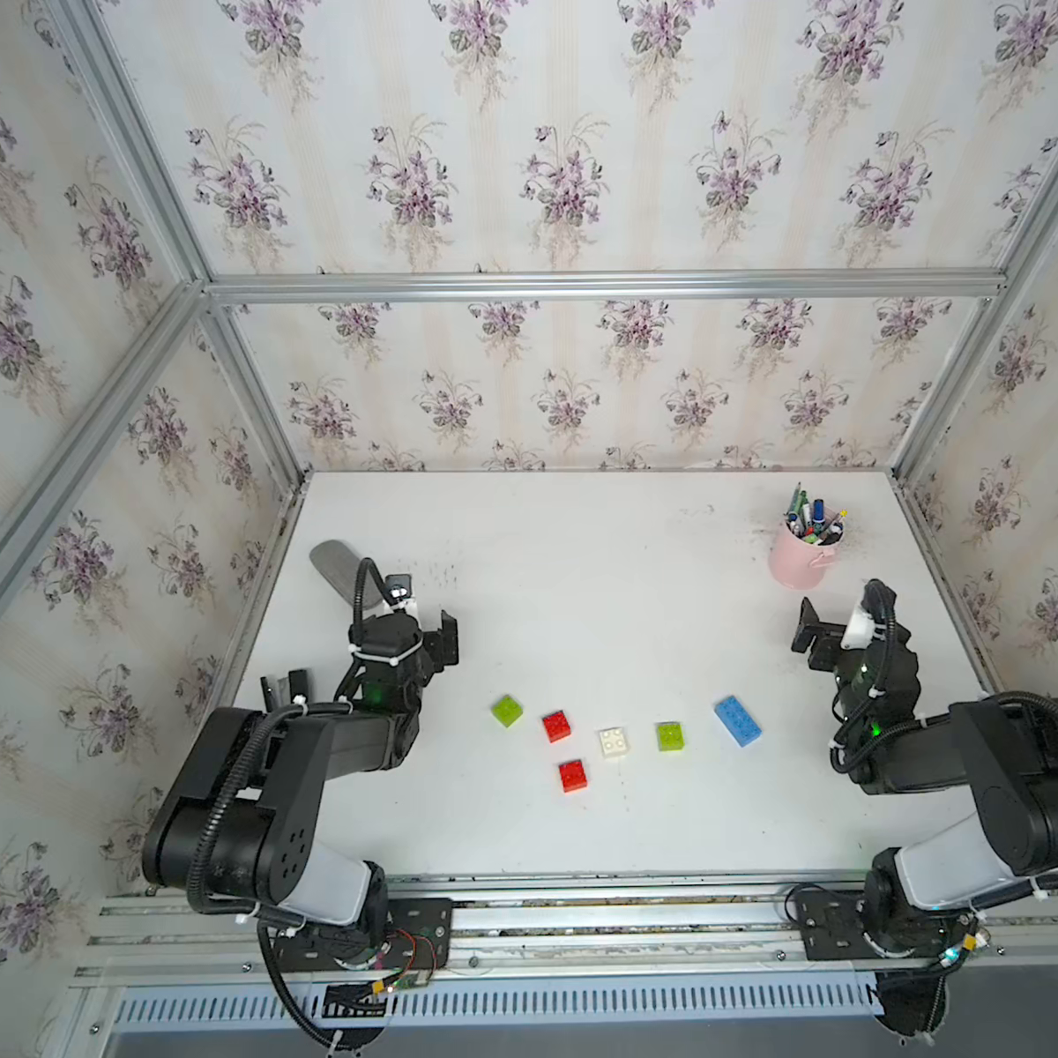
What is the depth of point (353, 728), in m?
0.598
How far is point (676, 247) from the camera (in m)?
0.960
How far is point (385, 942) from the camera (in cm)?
72.8
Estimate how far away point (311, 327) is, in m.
1.023
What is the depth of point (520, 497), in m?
1.216
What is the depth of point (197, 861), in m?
0.404
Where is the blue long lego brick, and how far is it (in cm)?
(743, 727), 89.5 cm
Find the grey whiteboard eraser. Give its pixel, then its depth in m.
(333, 558), 1.047 m
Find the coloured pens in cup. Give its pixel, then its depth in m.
(807, 518), 1.027 m
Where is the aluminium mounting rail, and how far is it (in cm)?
(142, 932), 75.1 cm
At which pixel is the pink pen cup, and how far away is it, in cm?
(795, 562), 99.1 cm
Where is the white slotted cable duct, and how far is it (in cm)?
(125, 1014), 69.3 cm
